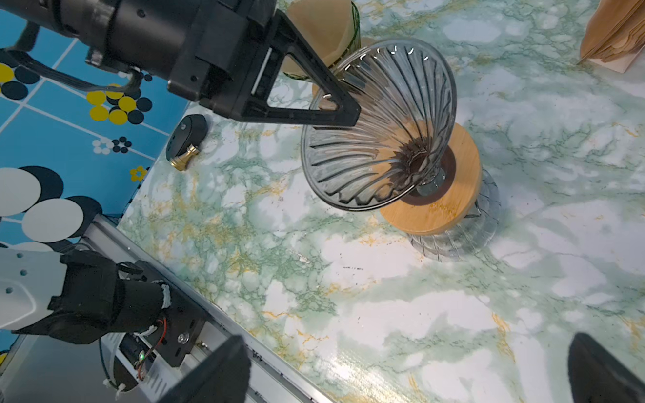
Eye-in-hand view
Of the point at (219, 222) and the point at (343, 248), the one with the larger depth is the point at (219, 222).
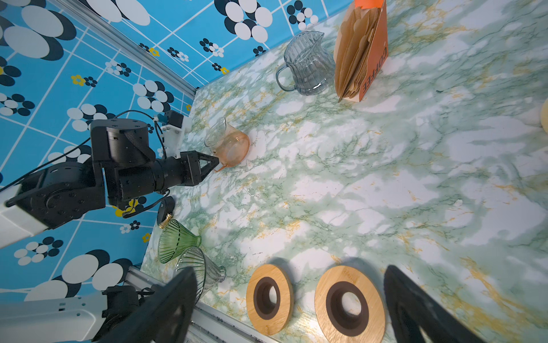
Of the point at (196, 284) and the point at (391, 235), the one with the larger depth is the point at (391, 235).
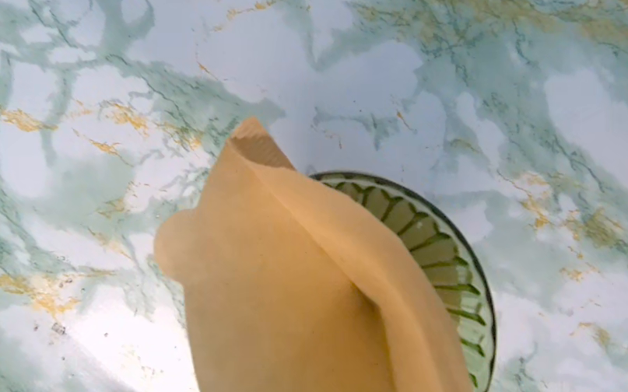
Of the point at (165, 289) and the point at (476, 278), the one with the larger depth is the point at (165, 289).
